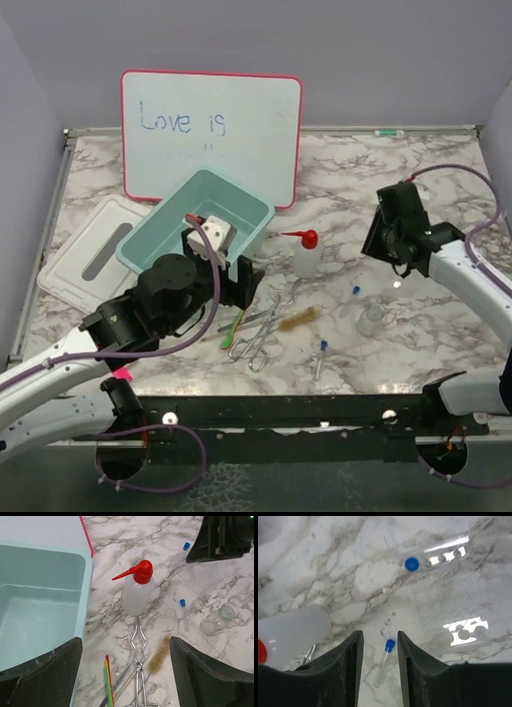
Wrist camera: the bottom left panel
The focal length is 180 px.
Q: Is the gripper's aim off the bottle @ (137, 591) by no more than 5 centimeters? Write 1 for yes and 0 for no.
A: 0
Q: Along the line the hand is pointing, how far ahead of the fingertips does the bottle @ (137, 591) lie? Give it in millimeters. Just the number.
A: 178
